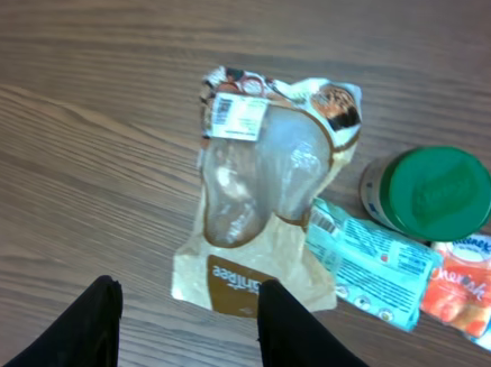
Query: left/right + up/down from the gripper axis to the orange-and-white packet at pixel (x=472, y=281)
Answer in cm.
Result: Go 21.0 centimetres right and 12.6 centimetres down.
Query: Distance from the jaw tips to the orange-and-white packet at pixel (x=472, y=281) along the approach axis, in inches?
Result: About 5.7 inches, forward only.
